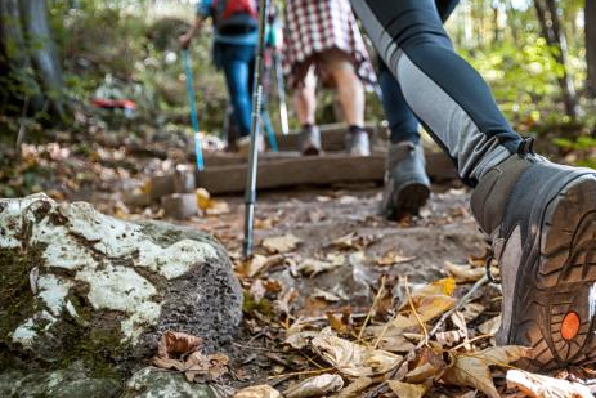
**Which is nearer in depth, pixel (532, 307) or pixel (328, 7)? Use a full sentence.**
Out of pixel (532, 307) and pixel (328, 7), closest to the camera is pixel (532, 307).

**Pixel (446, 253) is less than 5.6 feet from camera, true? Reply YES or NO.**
NO

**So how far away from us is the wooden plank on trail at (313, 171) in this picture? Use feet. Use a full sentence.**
Measured from the camera, the wooden plank on trail at (313, 171) is 10.5 feet away.

